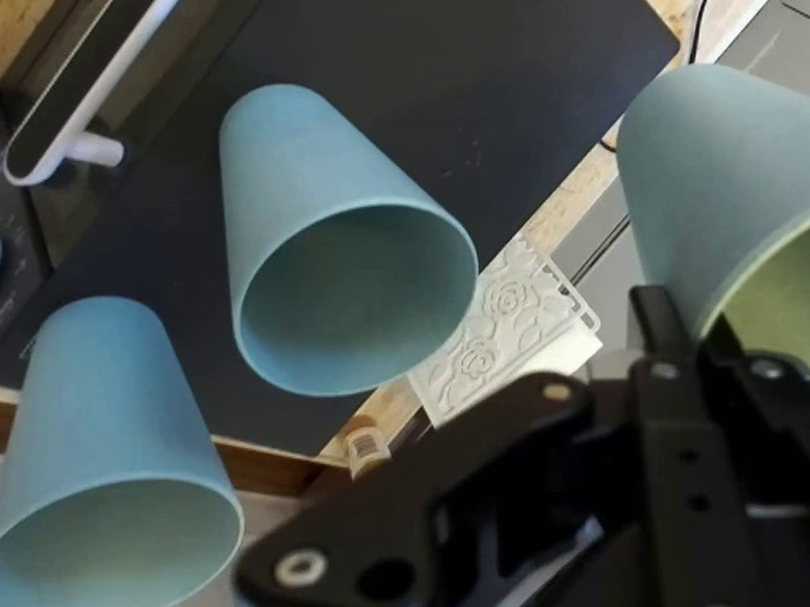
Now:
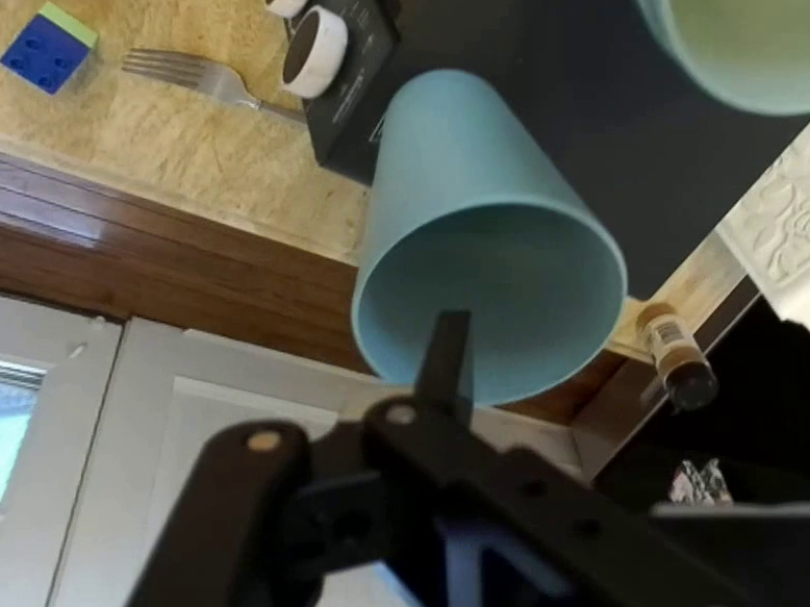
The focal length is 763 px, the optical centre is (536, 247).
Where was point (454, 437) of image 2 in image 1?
on the gripper
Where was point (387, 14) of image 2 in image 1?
[42, 241]
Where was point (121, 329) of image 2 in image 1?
out of view
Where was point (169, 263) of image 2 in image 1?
out of view
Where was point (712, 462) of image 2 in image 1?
hidden
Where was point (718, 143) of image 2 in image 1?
hidden
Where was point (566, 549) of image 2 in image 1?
on the gripper
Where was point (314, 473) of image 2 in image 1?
on the gripper
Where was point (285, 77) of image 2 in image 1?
out of view
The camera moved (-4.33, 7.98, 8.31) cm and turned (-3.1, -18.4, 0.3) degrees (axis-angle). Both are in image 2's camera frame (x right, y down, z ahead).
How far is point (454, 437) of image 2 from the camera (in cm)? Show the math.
Match in image 1: it moves with the camera, so can't triangulate
Estimated depth ≈ 10.9 cm
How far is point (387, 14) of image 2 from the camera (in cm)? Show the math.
Match in image 1: (42, 241)
Lens distortion: small
With the camera's turn undone = (42, 241) rotated by (3.1, 18.4, -0.3) degrees = (338, 205)
Parallax in y = 205 - 14 = 191 px
Pixels from centre = 205 - 247 = -42 px
Depth = (focal length × move down - pixels from centre × move ahead) / parallax = (763 × 7.98 - (-42) × 8.31) / 191 = (6088.74 - (-349.02)) / 191 = 6437.76 / 191 = 33.7 cm
